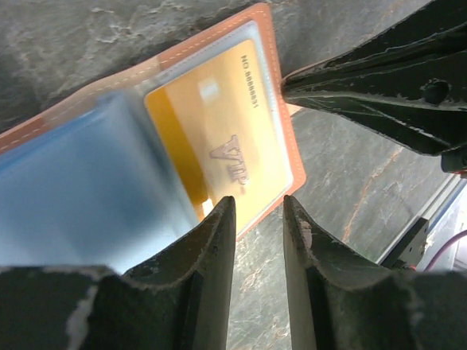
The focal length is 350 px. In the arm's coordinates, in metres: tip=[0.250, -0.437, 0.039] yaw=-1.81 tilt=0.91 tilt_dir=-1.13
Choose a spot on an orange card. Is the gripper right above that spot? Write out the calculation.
Orange card: pixel (225, 139)
Spot straight below the gripper: (234, 191)
Gap right in the image ≈ -0.004 m
Gap up in the image ≈ 0.026 m
Image right, in the arm's axes = (cos(yaw), sin(yaw)) = (cos(-1.81), sin(-1.81)) = (-0.237, -0.972)
Image up, in the arm's axes = (-sin(yaw), cos(yaw)) = (0.972, -0.237)
Move = gap right * image right + gap up * image up = -0.004 * (-0.237, -0.972) + 0.026 * (0.972, -0.237) = (0.026, -0.002) m
New position = tip + move = (0.250, -0.437) + (0.026, -0.002) = (0.276, -0.439) m
Length of the move = sqrt(0.026^2 + (-0.002)^2) = 0.026 m
Lined up (within 0.02 m)? 0.026 >= 0.02, so no
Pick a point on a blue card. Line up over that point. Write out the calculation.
Blue card: pixel (39, 191)
Spot straight below the gripper: (234, 191)
Gap right in the image ≈ -0.075 m
Gap up in the image ≈ 0.026 m
Image right, in the arm's axes = (cos(yaw), sin(yaw)) = (cos(-1.81), sin(-1.81)) = (-0.237, -0.972)
Image up, in the arm's axes = (-sin(yaw), cos(yaw)) = (0.972, -0.237)
Move = gap right * image right + gap up * image up = -0.075 * (-0.237, -0.972) + 0.026 * (0.972, -0.237) = (0.043, 0.067) m
New position = tip + move = (0.250, -0.437) + (0.043, 0.067) = (0.293, -0.370) m
Length of the move = sqrt(0.043^2 + 0.067^2) = 0.080 m
Lined up to begin with (within 0.02 m)? 0.080 >= 0.02, so no
